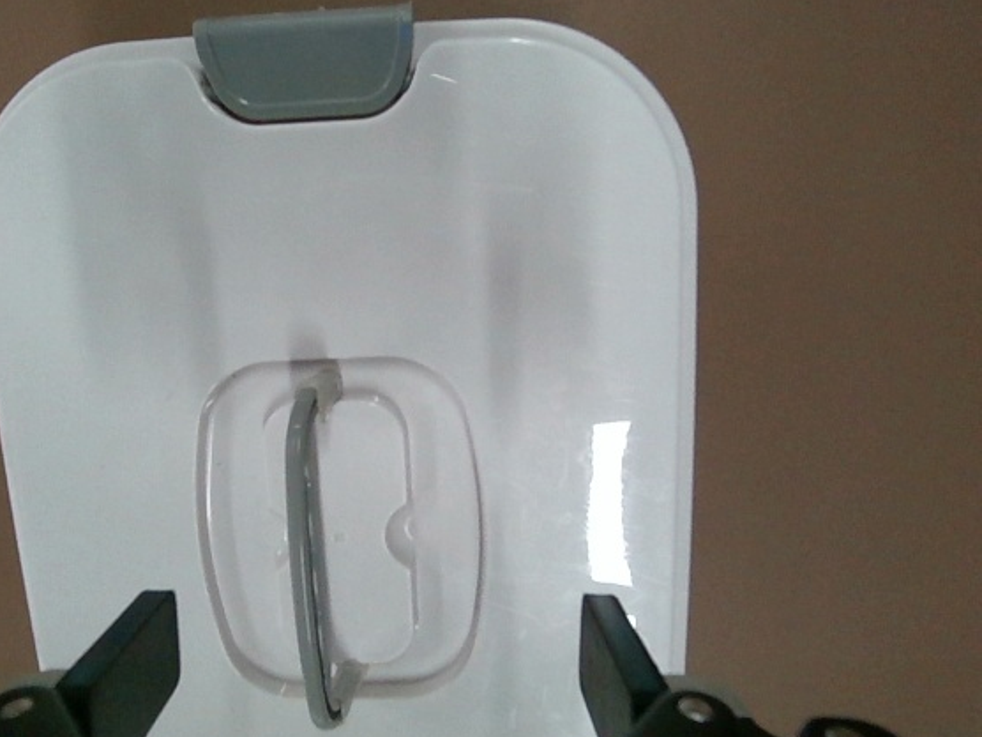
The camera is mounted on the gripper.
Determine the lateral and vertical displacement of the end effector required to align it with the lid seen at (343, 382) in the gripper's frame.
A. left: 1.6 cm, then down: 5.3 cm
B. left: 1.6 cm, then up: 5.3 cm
B. left: 1.6 cm, then up: 5.3 cm
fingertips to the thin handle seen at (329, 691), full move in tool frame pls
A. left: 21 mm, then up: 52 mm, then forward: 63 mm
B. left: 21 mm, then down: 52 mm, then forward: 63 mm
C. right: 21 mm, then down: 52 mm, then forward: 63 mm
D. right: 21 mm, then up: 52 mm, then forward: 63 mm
B. left: 21 mm, then down: 52 mm, then forward: 63 mm
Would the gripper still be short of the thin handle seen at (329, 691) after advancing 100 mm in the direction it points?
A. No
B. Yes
A. No
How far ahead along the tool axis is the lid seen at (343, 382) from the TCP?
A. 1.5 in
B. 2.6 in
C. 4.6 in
B. 2.6 in
